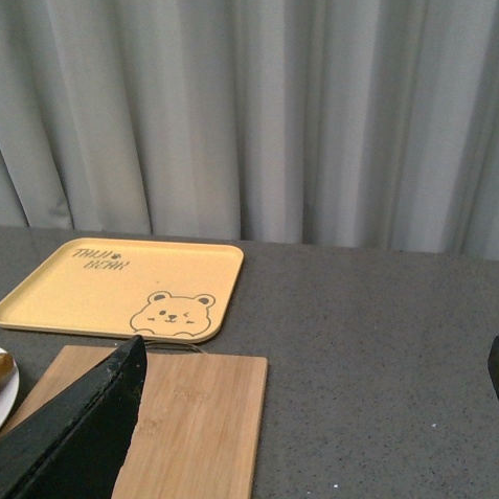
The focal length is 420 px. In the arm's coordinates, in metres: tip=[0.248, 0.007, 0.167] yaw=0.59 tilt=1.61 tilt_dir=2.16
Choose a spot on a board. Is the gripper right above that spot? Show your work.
Board: pixel (190, 416)
Where the gripper would land: below the image
Gap right in the image ≈ -0.097 m
Gap up in the image ≈ 0.202 m
Image right, in the arm's axes = (cos(yaw), sin(yaw)) = (cos(0.59), sin(0.59)) = (0.831, 0.556)
Image up, in the arm's axes = (-sin(yaw), cos(yaw)) = (-0.556, 0.831)
Move = gap right × image right + gap up × image up = -0.097 × (0.831, 0.556) + 0.202 × (-0.556, 0.831) = (-0.193, 0.114) m
Goal = tip + move = (0.248, 0.007) + (-0.193, 0.114) = (0.055, 0.121) m
Length of the move = √((-0.193)² + 0.114²) = 0.224 m
Lined up (within 0.02 m)? 0.224 ≥ 0.02, so no
